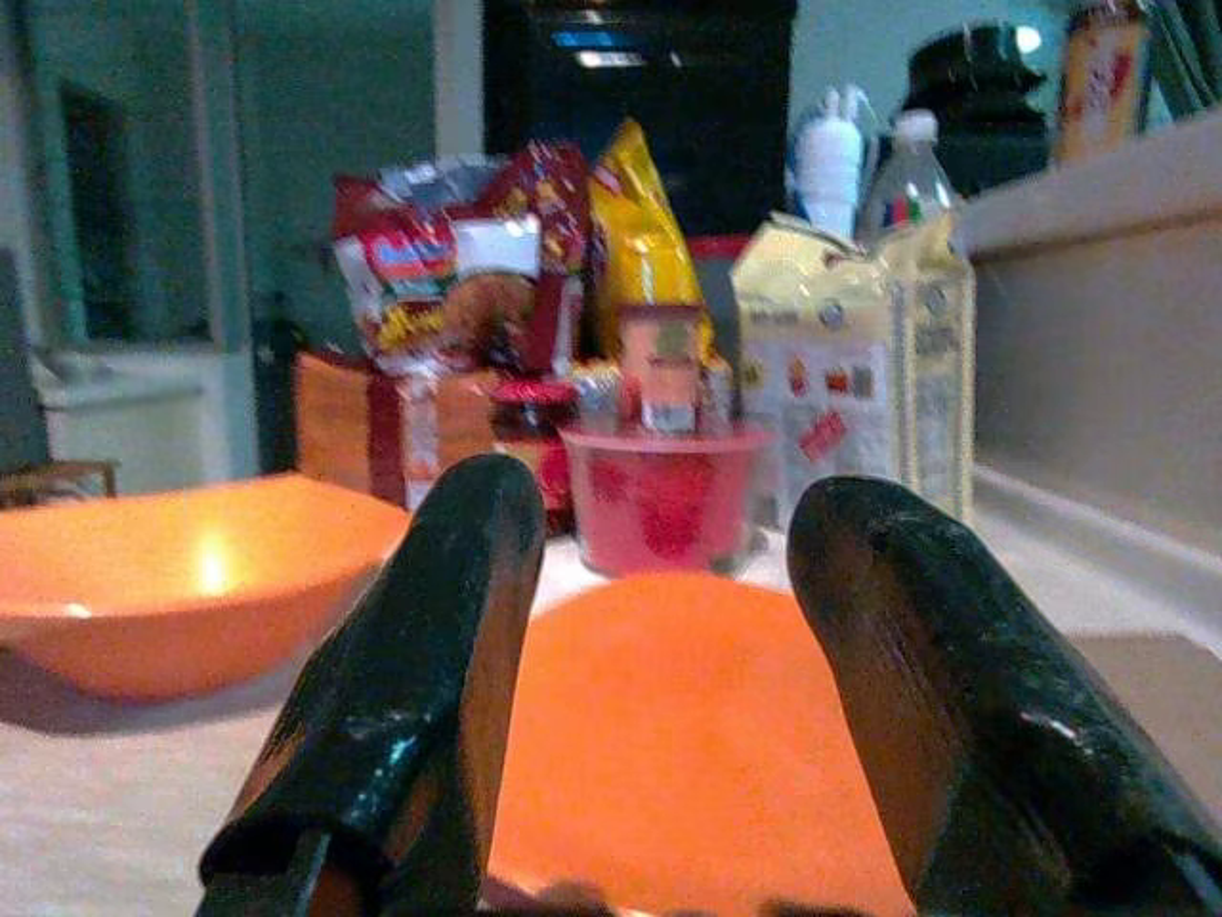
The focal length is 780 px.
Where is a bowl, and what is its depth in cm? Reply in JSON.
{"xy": [659, 501], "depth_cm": 43.7}
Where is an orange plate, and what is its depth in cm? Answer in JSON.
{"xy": [684, 774], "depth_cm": 23.7}
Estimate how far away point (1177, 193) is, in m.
0.384
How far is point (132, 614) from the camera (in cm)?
24.6
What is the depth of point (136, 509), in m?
0.392
